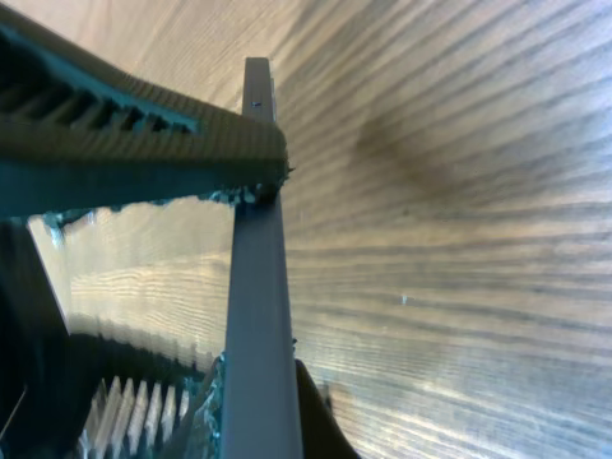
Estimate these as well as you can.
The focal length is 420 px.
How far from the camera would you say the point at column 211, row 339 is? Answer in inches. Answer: approximately 13 inches
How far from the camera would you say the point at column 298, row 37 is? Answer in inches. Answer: approximately 9 inches
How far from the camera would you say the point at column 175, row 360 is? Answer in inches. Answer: approximately 5 inches
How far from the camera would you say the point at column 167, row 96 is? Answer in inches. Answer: approximately 3 inches
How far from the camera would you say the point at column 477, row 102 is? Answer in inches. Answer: approximately 6 inches
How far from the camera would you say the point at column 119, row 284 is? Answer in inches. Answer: approximately 21 inches
